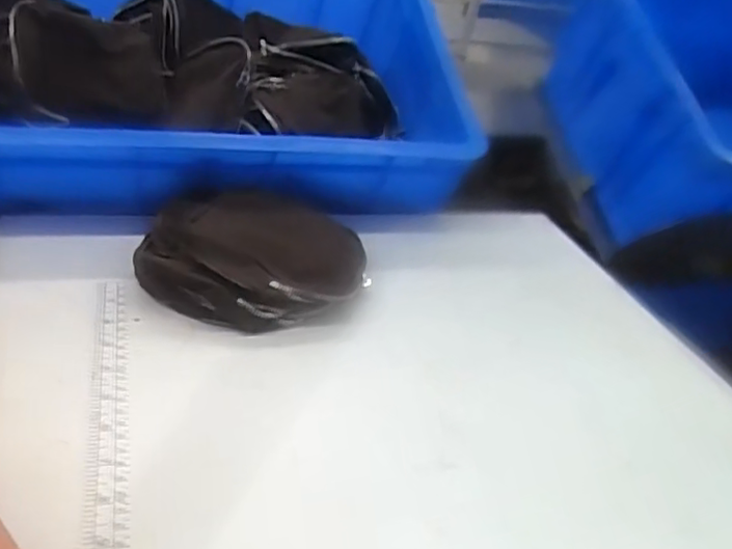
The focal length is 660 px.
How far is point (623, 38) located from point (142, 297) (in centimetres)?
73.3

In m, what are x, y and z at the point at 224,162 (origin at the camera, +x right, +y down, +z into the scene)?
(-0.122, -0.097, 0.560)

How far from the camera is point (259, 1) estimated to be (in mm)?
798

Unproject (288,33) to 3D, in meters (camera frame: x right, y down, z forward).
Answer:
(-0.083, -0.257, 0.693)

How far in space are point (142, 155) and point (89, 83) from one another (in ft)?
0.449

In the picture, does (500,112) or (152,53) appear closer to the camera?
(152,53)

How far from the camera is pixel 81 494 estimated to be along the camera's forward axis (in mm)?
331

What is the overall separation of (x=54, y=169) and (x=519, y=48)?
34.14 inches

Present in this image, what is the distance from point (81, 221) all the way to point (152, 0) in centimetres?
26.8

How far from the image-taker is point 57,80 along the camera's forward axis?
0.606 metres

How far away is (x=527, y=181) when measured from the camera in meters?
1.037

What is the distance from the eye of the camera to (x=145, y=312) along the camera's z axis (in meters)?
0.460

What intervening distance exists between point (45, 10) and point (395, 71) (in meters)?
0.378

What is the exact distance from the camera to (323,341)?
0.471 m

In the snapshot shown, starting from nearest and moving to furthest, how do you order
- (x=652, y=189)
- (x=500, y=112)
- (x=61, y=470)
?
(x=61, y=470) < (x=652, y=189) < (x=500, y=112)

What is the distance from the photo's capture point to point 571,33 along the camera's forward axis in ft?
3.287

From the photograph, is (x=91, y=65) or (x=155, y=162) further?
(x=91, y=65)

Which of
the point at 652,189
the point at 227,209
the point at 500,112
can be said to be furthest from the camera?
the point at 500,112

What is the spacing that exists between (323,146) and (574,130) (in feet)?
1.718

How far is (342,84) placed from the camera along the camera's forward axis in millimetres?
681

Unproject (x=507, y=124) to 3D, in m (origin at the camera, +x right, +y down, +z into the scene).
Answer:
(0.219, -0.234, 1.025)

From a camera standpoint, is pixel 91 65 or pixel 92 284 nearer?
pixel 92 284

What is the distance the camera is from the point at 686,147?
2.480 feet
